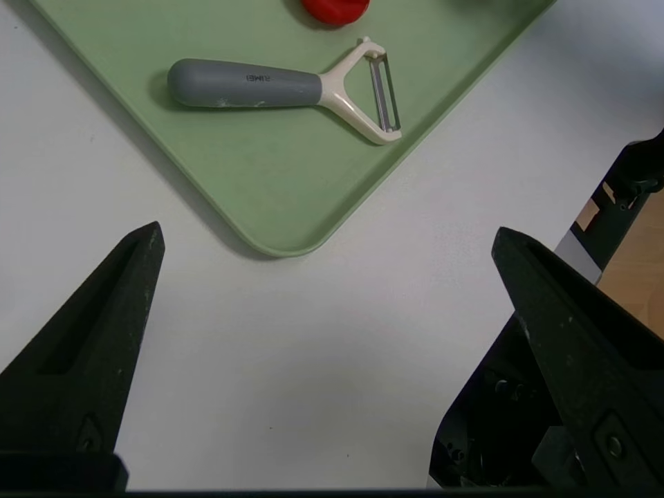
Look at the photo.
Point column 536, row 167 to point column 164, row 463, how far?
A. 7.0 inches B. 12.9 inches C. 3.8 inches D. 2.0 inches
B
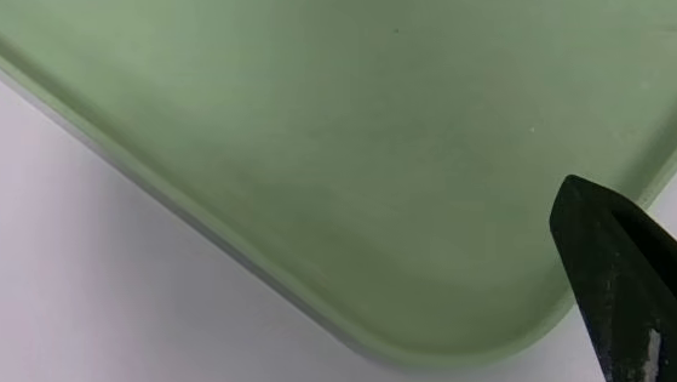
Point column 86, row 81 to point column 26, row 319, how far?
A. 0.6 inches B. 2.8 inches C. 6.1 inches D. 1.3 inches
B
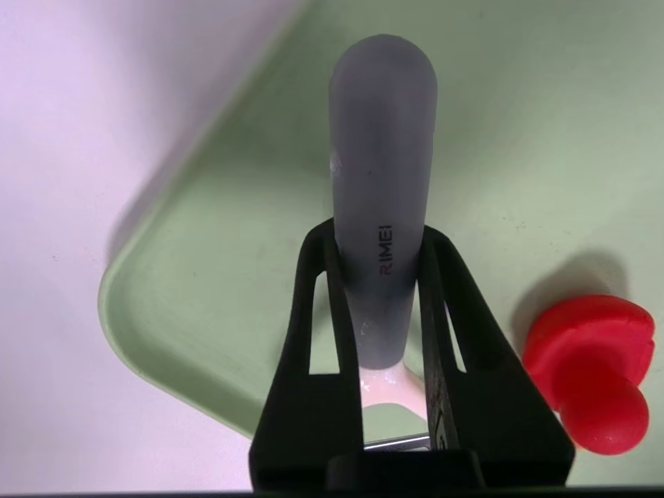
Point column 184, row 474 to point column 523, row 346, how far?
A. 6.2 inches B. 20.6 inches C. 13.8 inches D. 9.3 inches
A
